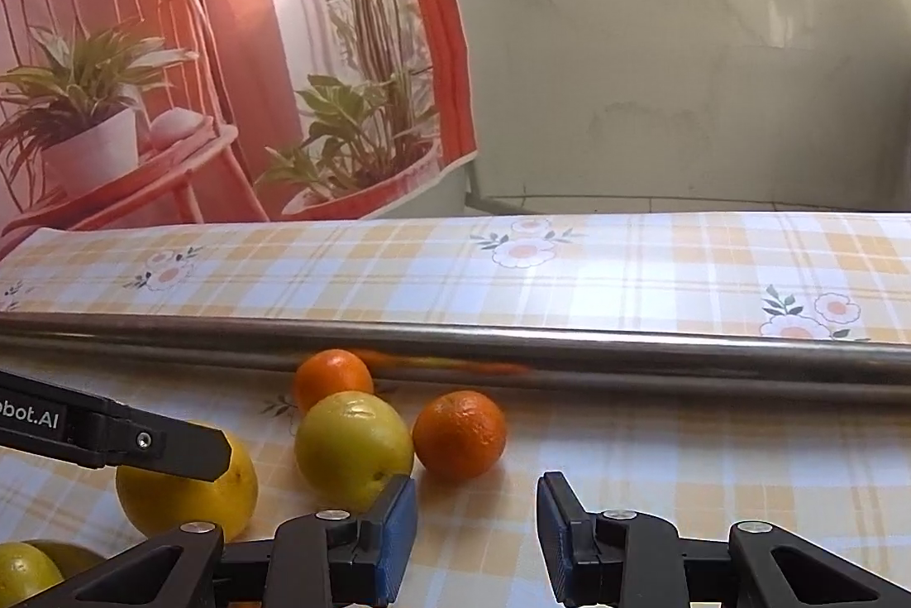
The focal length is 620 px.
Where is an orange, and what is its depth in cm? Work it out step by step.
Position in the image: (461, 427)
Opposite edges: (424, 464), (497, 405)
Apparent size = √((497 − 424)² + (464 − 405)²) = 94 px
Actual size ≈ 3.6 cm
Depth = focal length × actual size / apparent size = 620 × 3.6 / 94 = 23.7 cm
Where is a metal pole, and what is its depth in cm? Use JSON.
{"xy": [888, 375], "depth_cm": 22.4}
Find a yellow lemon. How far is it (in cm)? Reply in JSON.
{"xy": [158, 501], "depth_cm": 20.5}
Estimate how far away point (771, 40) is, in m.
1.065
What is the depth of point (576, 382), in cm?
26.3
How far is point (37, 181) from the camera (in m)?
0.632
